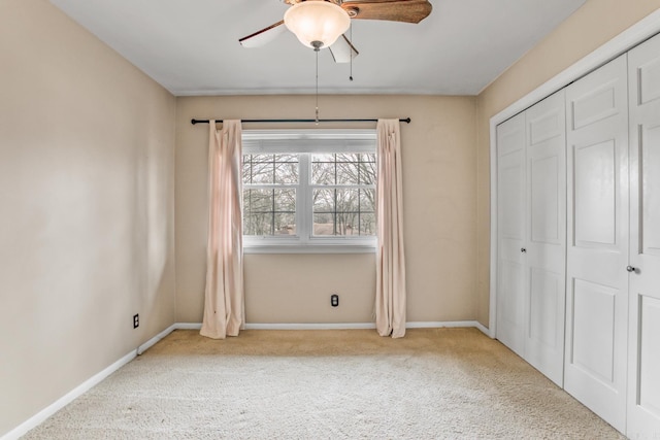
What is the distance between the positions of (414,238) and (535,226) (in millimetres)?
1190

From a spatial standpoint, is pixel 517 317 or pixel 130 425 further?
pixel 517 317

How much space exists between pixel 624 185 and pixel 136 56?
137 inches

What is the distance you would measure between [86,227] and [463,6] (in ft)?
9.44

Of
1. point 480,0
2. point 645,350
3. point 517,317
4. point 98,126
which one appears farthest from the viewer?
point 517,317

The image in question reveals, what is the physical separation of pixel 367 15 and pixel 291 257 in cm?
244

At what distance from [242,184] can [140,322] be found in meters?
1.57

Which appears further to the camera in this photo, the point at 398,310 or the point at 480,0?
the point at 398,310

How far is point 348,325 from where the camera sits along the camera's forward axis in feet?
11.6

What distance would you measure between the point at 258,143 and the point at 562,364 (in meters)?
3.25

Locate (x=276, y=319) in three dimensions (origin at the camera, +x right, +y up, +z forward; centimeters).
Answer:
(-56, -106, 356)

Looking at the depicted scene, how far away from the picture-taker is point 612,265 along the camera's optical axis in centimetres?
191

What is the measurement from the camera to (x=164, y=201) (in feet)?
11.0

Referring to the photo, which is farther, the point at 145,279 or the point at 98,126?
the point at 145,279

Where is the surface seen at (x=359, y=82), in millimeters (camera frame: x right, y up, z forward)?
(285, 1330, 3254)

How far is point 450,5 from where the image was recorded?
2.08m

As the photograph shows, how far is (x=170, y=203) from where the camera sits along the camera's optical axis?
347cm

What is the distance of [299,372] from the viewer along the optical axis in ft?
8.47

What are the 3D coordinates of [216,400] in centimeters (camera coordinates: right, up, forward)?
(-74, -118, 219)

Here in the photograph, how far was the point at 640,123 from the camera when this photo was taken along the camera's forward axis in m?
1.74

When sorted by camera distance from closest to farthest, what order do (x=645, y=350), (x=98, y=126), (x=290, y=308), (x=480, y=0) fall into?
(x=645, y=350)
(x=480, y=0)
(x=98, y=126)
(x=290, y=308)

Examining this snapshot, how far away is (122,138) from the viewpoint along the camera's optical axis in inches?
106

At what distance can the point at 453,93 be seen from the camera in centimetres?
349
